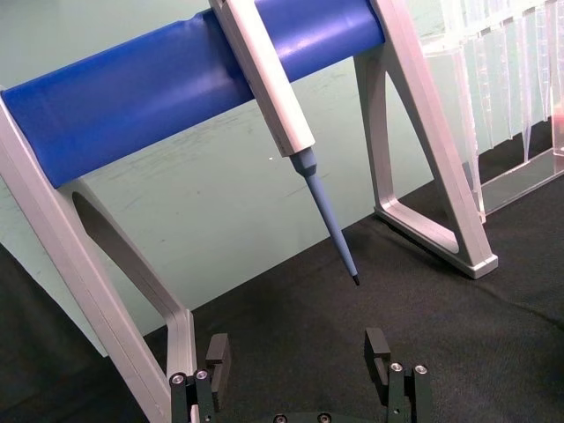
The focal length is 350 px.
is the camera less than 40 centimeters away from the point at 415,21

No.

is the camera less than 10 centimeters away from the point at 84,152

No.

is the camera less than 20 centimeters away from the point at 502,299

No.

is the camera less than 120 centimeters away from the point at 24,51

Yes.

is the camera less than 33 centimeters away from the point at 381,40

Yes.

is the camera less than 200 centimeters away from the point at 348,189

Yes.

